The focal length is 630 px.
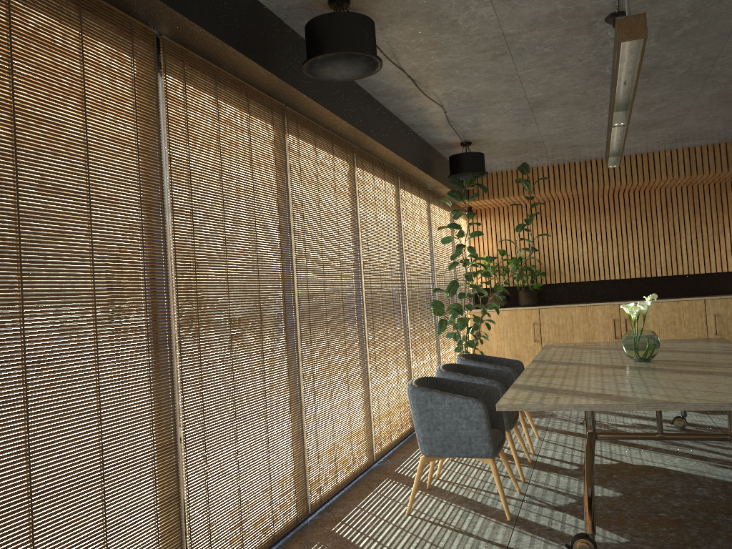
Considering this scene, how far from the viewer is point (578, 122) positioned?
24.5 feet

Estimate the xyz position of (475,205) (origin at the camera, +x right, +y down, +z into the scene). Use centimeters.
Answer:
(190, -120, 1105)

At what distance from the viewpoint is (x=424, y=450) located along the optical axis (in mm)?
4604

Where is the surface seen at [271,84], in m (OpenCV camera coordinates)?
(-0.64, -1.28, 4.27)

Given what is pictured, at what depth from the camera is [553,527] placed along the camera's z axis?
4.18m

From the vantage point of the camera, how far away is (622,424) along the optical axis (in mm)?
7083

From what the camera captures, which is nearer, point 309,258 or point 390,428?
point 309,258

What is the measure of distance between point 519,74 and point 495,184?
465cm

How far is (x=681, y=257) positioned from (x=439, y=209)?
436 centimetres

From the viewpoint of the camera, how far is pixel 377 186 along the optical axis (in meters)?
6.72

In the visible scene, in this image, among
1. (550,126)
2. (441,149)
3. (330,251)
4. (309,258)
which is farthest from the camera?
(441,149)

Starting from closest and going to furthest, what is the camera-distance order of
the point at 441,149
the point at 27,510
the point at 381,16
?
the point at 27,510, the point at 381,16, the point at 441,149

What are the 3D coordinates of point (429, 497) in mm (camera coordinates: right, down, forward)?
(500, 1747, 4958)

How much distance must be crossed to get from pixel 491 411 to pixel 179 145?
3086 mm

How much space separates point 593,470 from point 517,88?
371 centimetres

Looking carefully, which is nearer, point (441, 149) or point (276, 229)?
point (276, 229)

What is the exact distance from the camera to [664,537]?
3.90 meters

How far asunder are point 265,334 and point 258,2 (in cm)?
212

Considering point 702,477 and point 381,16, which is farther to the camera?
point 702,477

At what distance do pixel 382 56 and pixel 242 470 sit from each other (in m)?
3.27

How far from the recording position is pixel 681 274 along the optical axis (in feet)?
34.5

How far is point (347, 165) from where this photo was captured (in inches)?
232

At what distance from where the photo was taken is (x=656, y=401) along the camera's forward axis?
11.3ft
